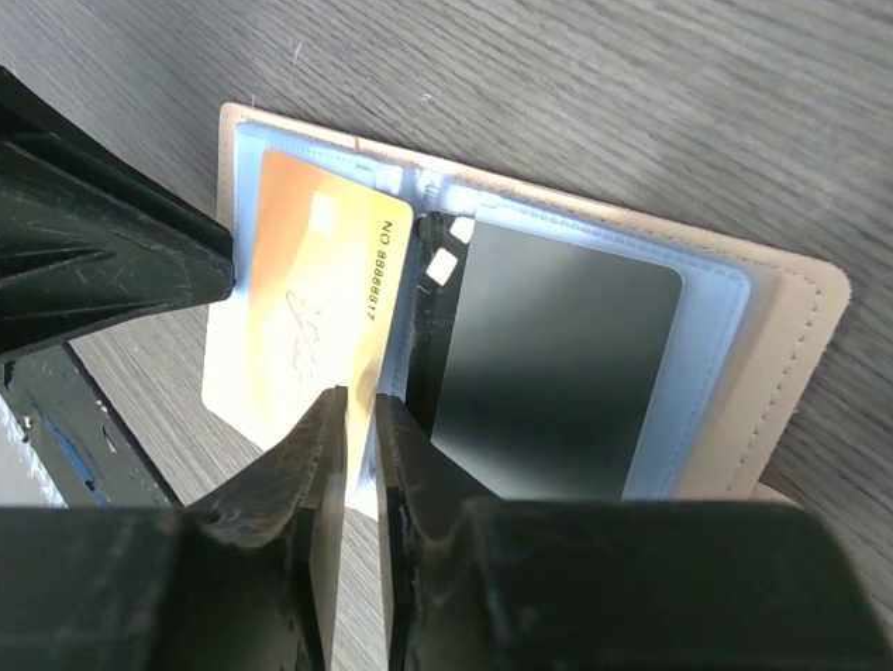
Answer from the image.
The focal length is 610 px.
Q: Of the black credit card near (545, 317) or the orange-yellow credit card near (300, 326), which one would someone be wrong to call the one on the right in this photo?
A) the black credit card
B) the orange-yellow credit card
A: B) the orange-yellow credit card
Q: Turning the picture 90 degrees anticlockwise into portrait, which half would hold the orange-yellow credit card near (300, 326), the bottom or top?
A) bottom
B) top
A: A) bottom
